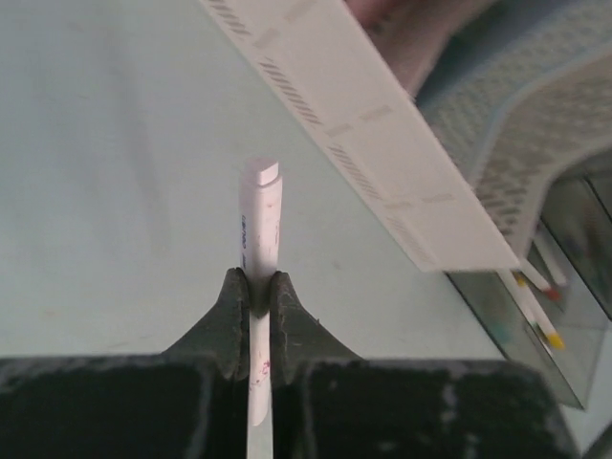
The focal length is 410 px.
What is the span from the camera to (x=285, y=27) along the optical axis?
25.2 centimetres

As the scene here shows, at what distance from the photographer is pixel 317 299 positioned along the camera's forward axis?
0.31 meters

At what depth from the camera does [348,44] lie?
9.51 inches

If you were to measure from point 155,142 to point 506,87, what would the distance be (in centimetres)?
28.1

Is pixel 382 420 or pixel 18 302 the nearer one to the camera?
pixel 382 420

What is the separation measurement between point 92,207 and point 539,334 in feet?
1.67

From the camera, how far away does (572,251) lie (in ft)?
1.46

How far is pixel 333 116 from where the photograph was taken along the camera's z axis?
0.958 feet

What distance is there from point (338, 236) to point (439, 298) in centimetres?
13.8

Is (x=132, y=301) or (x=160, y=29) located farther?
(x=160, y=29)

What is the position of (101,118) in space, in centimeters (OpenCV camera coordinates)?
(-11.7, -6.4, 22.4)

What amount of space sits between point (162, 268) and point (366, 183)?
0.17 meters

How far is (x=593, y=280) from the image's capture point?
0.47 metres

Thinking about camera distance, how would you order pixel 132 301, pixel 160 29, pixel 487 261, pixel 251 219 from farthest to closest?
pixel 487 261, pixel 160 29, pixel 132 301, pixel 251 219

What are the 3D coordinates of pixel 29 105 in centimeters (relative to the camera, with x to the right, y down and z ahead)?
(-14.5, -6.5, 20.2)

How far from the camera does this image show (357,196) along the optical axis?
347mm

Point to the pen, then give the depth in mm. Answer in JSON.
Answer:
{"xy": [261, 215], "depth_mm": 120}

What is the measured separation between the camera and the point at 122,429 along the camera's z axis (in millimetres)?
30
